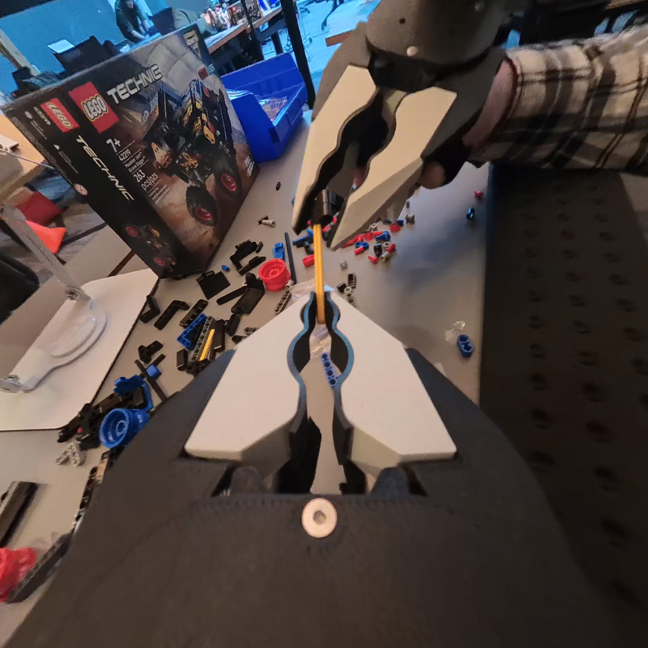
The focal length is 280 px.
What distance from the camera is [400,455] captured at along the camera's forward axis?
0.206 ft

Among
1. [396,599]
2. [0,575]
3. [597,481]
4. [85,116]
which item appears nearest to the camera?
[396,599]

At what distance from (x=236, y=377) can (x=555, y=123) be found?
1.037ft

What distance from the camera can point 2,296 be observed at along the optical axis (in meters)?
1.00

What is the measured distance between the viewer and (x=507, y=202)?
254mm

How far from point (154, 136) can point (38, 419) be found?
31.8 centimetres

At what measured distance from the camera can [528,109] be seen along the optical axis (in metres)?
0.22

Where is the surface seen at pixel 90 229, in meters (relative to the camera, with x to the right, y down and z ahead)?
(-2.208, -0.887, 2.619)

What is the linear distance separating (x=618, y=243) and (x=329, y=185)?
208 millimetres

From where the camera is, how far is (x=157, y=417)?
71 millimetres

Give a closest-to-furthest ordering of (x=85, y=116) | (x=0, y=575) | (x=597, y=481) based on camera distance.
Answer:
(x=597, y=481) → (x=0, y=575) → (x=85, y=116)

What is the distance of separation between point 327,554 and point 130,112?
0.38 metres

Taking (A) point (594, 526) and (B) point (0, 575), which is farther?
(B) point (0, 575)

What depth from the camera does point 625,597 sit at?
109 mm

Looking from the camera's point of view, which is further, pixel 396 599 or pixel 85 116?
pixel 85 116

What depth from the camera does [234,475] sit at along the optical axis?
0.06 metres

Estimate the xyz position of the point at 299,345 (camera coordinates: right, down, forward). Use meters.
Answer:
(-0.009, 0.008, 0.101)

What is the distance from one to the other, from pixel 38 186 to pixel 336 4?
496.3cm

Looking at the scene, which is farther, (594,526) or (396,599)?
(594,526)

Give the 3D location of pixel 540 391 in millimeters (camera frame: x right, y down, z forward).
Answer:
(123, 39, 159)

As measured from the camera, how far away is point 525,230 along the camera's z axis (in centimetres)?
23.0

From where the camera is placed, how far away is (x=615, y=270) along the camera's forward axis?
0.19 m

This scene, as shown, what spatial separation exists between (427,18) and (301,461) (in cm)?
27.4
